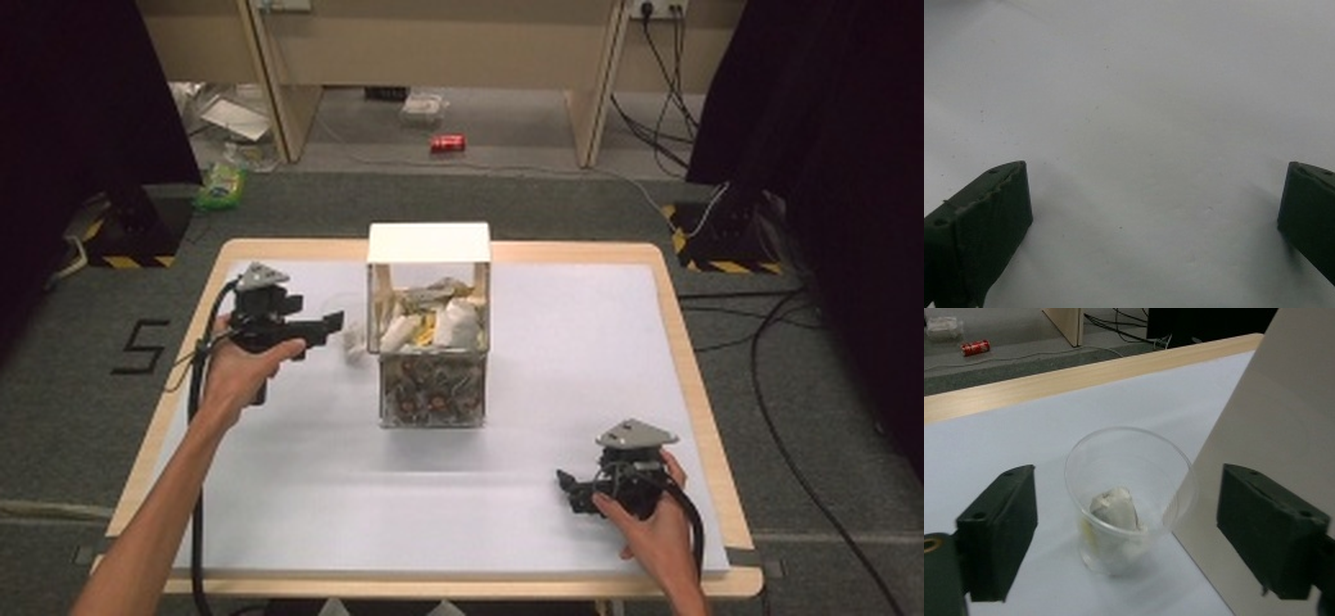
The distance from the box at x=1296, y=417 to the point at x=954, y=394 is 347 mm.
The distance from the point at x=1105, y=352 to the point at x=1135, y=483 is 1616 mm.
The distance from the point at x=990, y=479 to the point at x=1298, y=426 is 225 mm.
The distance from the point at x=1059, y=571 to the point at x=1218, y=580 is 115 mm.
